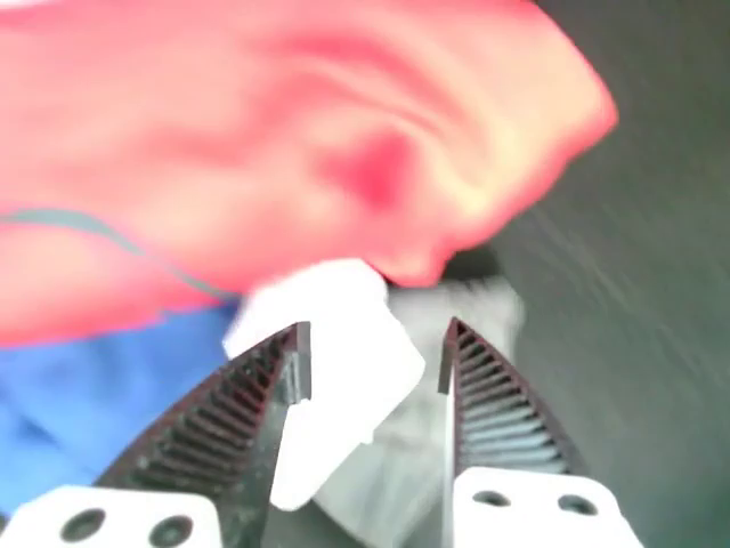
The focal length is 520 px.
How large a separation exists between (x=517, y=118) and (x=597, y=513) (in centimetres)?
16.0

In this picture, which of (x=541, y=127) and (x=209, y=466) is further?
(x=541, y=127)

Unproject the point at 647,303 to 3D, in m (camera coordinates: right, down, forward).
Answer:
(0.117, 0.014, 0.207)

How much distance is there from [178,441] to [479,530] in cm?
5.1

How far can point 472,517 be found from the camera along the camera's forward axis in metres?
0.07

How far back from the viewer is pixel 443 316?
216 mm

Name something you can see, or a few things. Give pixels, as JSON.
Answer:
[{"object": "white shirt", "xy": [343, 344]}, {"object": "blue shirt", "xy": [81, 400]}, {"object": "red shirt", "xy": [284, 150]}]

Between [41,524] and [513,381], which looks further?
[513,381]

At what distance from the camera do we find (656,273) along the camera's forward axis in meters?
0.20

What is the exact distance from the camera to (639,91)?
0.19m

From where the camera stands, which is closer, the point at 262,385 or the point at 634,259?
the point at 262,385

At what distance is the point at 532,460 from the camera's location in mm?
85

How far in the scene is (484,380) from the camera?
0.341ft

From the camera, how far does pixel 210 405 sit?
0.10m

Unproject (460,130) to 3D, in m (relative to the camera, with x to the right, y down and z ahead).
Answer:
(0.042, -0.054, 0.204)

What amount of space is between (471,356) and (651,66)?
14.6cm

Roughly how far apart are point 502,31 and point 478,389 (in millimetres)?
151

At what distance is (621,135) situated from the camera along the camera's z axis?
19.7 cm
